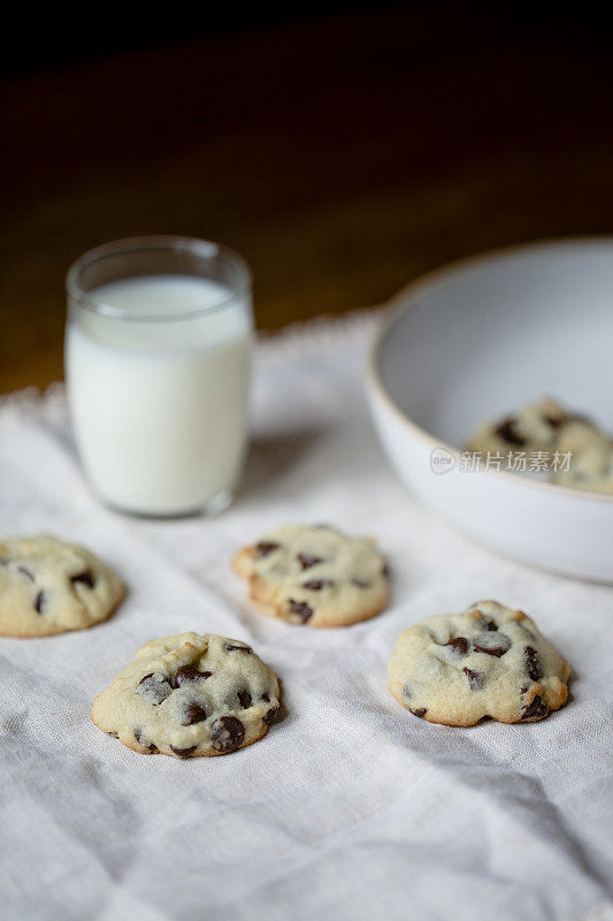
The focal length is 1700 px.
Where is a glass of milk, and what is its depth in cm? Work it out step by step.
Location: (159, 372)
Edges: (154, 236), (166, 515)
Size in pixels = √((166 − 154)² + (515 − 236)²) = 279 px
Real size ≈ 10.3 cm
Distance = focal length × real size ÷ size in pixels = 1700 × 10.3 ÷ 279 = 62.8 cm
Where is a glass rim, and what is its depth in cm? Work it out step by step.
Location: (158, 245)
Edges: (66, 280), (250, 271)
Size in pixels = √((250 − 66)² + (280 − 271)²) = 184 px
Real size ≈ 6.9 cm
Distance = focal length × real size ÷ size in pixels = 1700 × 6.9 ÷ 184 = 63.8 cm
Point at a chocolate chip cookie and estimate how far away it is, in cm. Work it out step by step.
Location: (189, 698)
Edges: (92, 709), (278, 686)
Size in pixels = √((278 − 92)² + (709 − 686)²) = 187 px
Real size ≈ 6.0 cm
Distance = focal length × real size ÷ size in pixels = 1700 × 6.0 ÷ 187 = 54.5 cm
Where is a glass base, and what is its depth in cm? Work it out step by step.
Location: (167, 516)
Edges: (107, 508), (231, 503)
Size in pixels = √((231 − 107)² + (508 − 503)²) = 124 px
Real size ≈ 4.8 cm
Distance = focal length × real size ÷ size in pixels = 1700 × 4.8 ÷ 124 = 65.8 cm
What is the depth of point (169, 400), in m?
0.619
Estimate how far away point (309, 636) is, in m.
0.584
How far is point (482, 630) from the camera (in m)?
0.564
